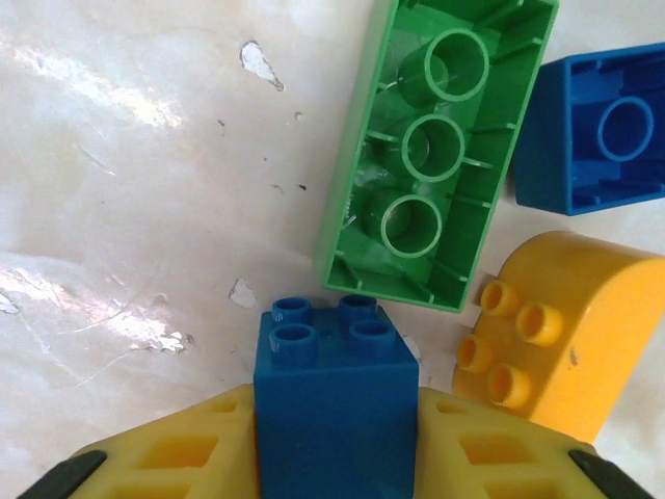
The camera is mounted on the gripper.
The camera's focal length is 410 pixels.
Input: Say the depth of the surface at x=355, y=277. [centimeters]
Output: About 9.0 centimeters
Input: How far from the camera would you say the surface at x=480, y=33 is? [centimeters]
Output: About 9.4 centimeters
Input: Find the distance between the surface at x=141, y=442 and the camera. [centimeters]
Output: About 6.6 centimeters
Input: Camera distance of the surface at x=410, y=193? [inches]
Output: About 3.5 inches
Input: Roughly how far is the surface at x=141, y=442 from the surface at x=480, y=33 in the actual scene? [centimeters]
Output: About 10.9 centimeters
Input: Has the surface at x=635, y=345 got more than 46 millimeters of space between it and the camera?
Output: Yes
